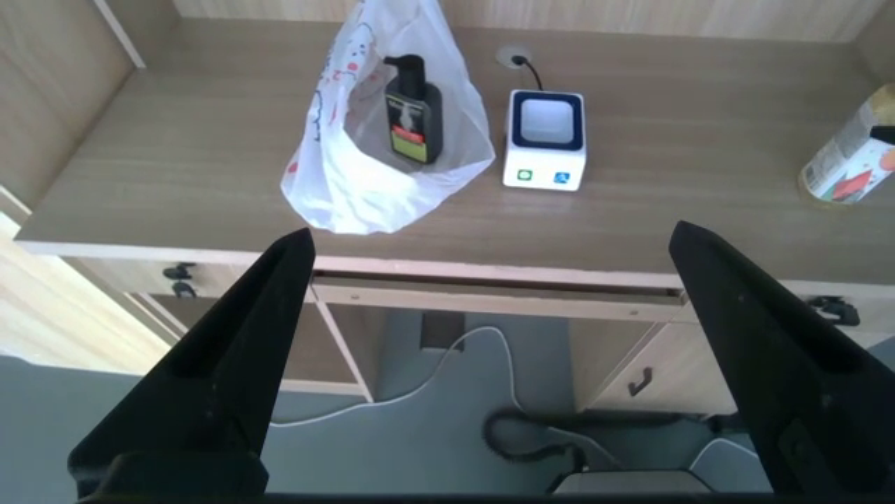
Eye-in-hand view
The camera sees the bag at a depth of 47.1cm.
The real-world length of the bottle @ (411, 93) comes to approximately 12.9cm.
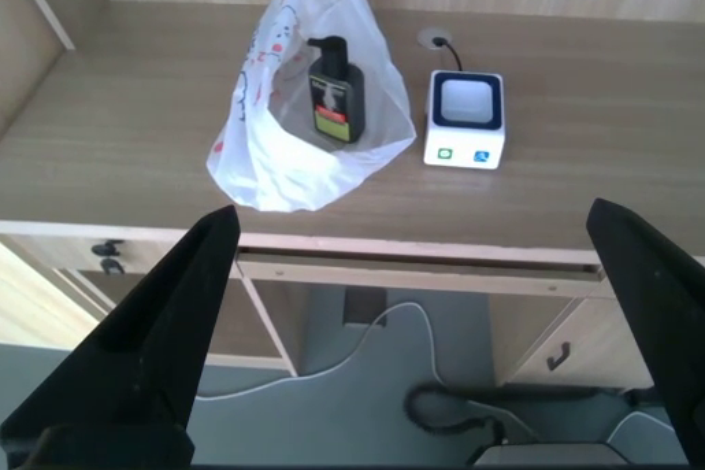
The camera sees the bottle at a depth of 52.5cm.
